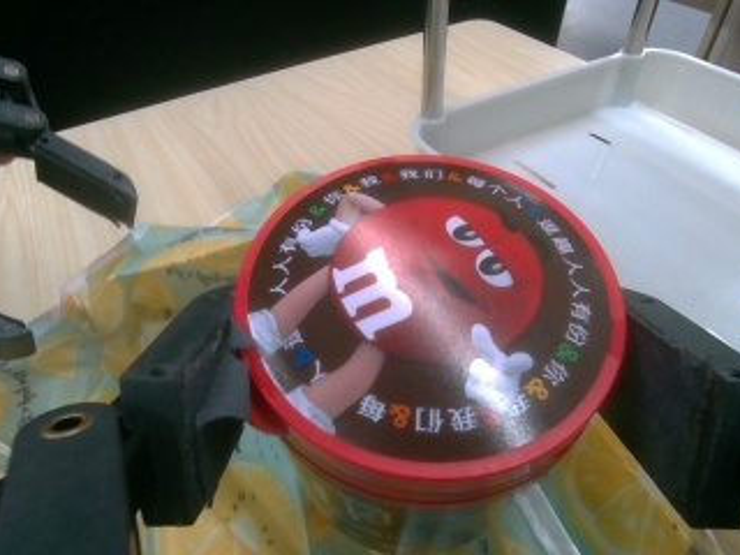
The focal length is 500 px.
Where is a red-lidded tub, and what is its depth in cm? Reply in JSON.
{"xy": [431, 306], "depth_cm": 8.3}
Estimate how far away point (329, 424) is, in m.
0.071
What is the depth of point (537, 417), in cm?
7.2
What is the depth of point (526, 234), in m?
0.093
